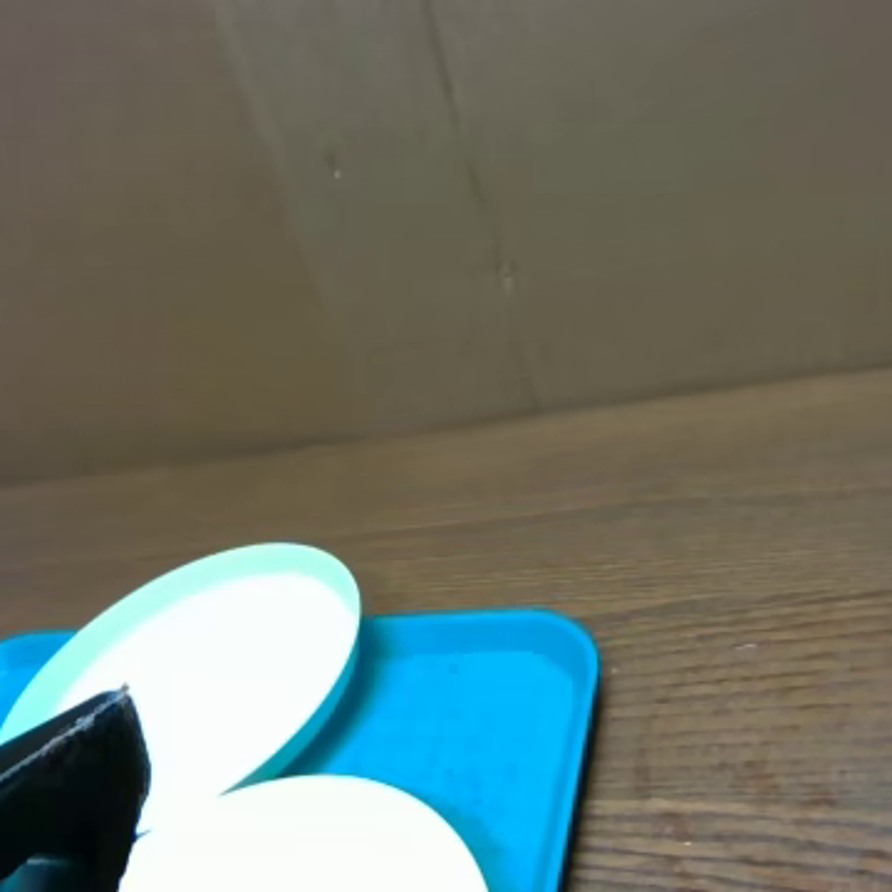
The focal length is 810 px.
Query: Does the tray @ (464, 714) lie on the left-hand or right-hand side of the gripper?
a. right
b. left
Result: b
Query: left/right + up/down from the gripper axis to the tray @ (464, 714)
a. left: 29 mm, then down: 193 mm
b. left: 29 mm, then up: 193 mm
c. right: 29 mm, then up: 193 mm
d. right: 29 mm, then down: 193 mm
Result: a
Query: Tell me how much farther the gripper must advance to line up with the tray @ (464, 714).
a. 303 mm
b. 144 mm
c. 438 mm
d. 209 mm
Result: d
